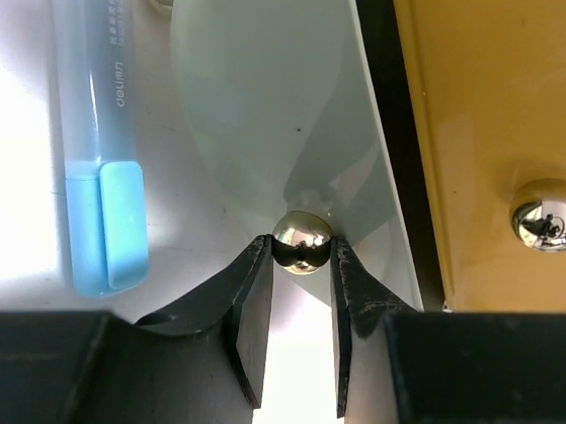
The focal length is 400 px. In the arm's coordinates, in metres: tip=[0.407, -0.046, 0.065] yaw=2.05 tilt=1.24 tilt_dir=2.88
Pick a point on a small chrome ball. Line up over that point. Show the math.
Small chrome ball: at (302, 236)
Where the gripper would land: (302, 246)
Error right in the picture ~ -0.010 m
Error up in the picture ~ 0.006 m
Picture right, in the arm's axes = (cos(yaw), sin(yaw)) = (cos(2.05), sin(2.05)) = (-0.461, 0.887)
Picture up, in the arm's axes = (-sin(yaw), cos(yaw)) = (-0.887, -0.461)
Move = error right * picture right + error up * picture up = -0.010 * (-0.461, 0.887) + 0.006 * (-0.887, -0.461) = (-0.001, -0.012) m
Goal = tip + move = (0.407, -0.046) + (-0.001, -0.012) = (0.406, -0.058) m
Length of the move = sqrt((-0.001)**2 + (-0.012)**2) = 0.012 m
Already lined up (within 0.02 m)? 0.012 < 0.02, so yes
